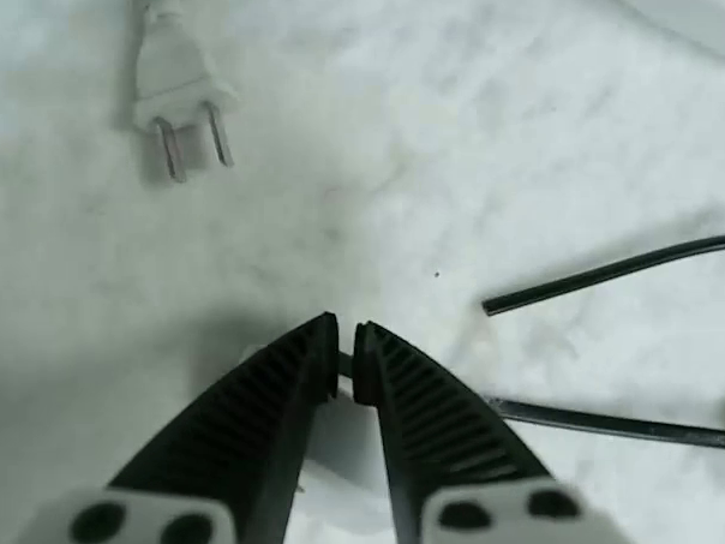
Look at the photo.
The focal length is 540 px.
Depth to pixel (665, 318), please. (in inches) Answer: 6.0 in
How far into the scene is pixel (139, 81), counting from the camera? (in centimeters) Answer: 12.7 cm
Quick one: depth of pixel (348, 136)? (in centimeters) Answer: 14.0 cm
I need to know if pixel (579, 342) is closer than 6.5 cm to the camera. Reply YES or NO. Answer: NO
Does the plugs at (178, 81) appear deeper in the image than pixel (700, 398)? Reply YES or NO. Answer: NO
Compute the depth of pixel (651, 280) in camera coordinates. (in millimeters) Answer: 152 mm
